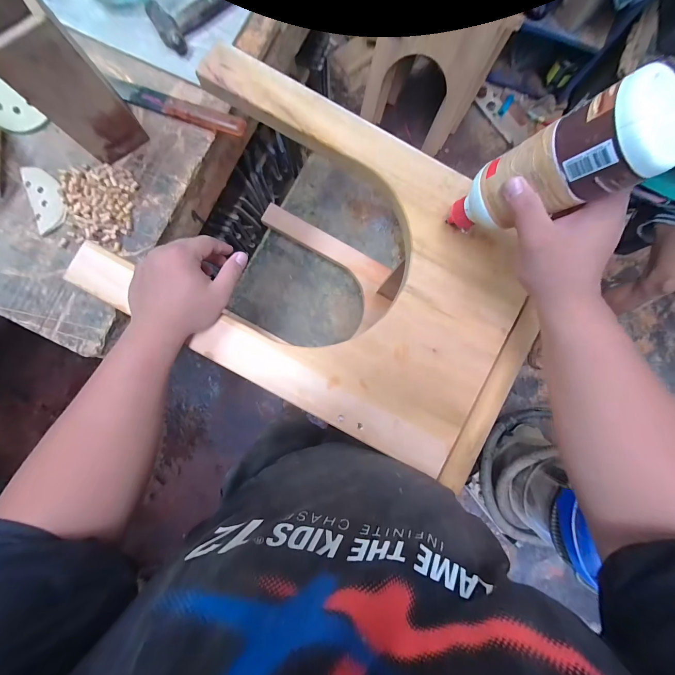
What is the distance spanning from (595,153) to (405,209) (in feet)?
0.669

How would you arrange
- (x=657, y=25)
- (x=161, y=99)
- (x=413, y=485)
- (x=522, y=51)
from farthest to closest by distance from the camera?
(x=522, y=51) > (x=657, y=25) > (x=161, y=99) > (x=413, y=485)

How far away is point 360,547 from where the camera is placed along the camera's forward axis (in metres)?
0.221

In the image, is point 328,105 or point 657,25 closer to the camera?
point 328,105

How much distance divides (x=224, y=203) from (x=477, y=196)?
0.604m

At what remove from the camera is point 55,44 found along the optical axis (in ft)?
1.144

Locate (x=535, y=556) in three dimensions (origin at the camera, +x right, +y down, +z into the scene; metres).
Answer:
(0.812, 0.898, 1.211)

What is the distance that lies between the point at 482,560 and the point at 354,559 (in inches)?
4.47

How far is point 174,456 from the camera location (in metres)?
1.228

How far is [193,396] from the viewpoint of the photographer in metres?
1.257

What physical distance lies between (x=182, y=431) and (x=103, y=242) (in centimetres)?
97.9

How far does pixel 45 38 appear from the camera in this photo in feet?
1.113

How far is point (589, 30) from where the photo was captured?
3.626ft

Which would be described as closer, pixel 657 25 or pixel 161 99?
pixel 161 99

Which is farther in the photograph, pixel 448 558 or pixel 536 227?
pixel 536 227

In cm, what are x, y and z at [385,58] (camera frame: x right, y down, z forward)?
(17.1, -98.8, 104.6)

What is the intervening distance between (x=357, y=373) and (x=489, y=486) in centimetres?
107.7

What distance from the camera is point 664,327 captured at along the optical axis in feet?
4.310

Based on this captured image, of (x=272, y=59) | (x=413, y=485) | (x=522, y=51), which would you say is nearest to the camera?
(x=413, y=485)

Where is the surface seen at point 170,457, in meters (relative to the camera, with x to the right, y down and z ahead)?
(-0.693, 0.499, 1.223)

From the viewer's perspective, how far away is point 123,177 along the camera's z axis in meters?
0.491

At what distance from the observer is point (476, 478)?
117.3cm

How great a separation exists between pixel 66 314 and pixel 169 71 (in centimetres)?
45.7
